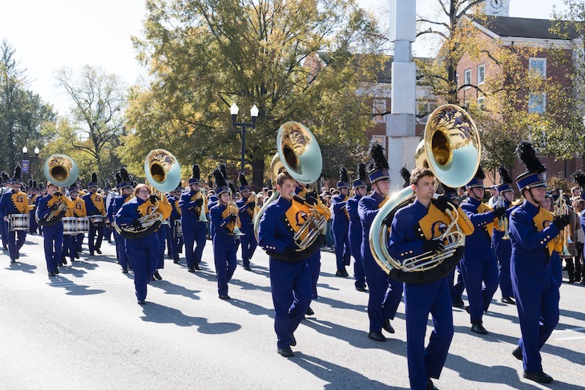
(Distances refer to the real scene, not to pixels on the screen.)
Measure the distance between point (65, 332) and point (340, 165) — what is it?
3145cm

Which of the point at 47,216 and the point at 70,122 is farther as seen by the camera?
the point at 70,122

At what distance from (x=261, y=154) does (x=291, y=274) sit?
2697cm

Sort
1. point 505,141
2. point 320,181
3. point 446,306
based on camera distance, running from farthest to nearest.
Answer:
1. point 320,181
2. point 505,141
3. point 446,306

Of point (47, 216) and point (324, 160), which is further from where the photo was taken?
point (324, 160)

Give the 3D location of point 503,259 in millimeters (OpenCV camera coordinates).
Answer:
(3264, 991, 10997)

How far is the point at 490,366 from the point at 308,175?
284 cm

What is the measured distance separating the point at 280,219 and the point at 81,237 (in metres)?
12.1

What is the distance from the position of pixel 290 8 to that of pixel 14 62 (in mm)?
37616

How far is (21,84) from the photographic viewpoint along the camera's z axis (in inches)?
2440

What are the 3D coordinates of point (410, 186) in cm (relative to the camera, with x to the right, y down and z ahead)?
(104, -8, 626)

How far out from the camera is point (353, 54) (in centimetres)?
3552

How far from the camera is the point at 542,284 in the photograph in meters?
6.51

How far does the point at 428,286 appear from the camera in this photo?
593 centimetres

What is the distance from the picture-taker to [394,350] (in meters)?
7.87

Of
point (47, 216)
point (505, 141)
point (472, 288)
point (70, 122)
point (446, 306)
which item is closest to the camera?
point (446, 306)

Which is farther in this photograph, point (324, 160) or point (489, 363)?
point (324, 160)

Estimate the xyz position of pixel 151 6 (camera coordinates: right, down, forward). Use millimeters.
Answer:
(-6954, -9314, 35131)

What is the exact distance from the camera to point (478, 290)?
9001mm

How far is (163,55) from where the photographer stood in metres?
35.0

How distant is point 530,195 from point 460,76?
133ft

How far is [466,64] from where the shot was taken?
147ft

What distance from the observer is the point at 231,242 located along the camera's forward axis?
12.2 metres
